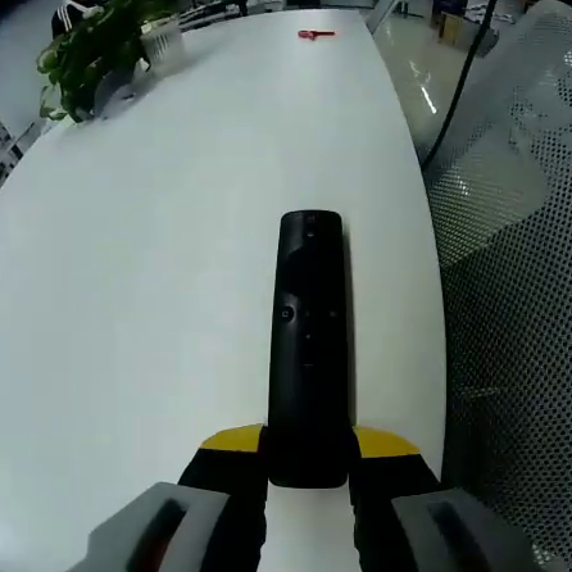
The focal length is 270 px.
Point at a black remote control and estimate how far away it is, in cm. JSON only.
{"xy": [309, 335], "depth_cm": 11.6}
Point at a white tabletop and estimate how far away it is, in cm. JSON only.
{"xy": [144, 284], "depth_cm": 16.8}
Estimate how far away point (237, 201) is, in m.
0.192
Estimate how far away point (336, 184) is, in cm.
19.3
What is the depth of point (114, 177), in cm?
22.8
